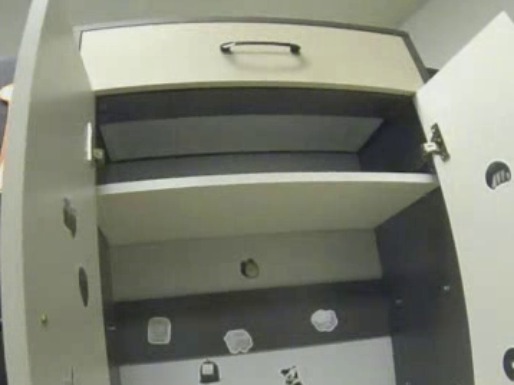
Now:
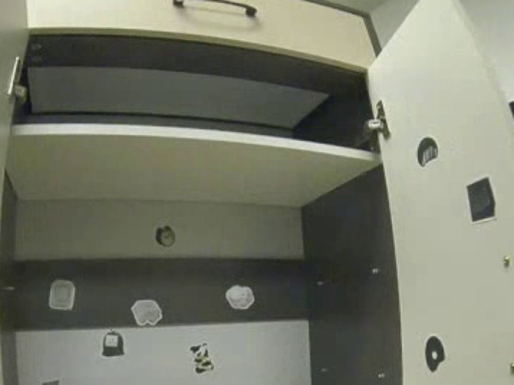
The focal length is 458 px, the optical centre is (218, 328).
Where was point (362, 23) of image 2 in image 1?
[402, 43]
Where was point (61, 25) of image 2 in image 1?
[121, 84]
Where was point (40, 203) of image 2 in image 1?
[129, 247]
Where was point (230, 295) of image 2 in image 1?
[315, 319]
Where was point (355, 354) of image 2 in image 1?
[434, 367]
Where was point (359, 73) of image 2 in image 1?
[408, 97]
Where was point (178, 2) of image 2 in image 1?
[225, 49]
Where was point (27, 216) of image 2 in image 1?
[119, 260]
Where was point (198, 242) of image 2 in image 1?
[280, 271]
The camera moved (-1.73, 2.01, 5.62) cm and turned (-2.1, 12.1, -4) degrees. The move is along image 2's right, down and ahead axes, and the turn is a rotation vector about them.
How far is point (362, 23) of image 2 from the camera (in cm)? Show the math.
In image 1: (402, 43)
Lens distortion: too large to triangulate
Depth ≈ 52.9 cm
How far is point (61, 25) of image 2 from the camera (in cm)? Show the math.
In image 1: (121, 84)
Lens distortion: too large to triangulate
Depth ≈ 41.9 cm
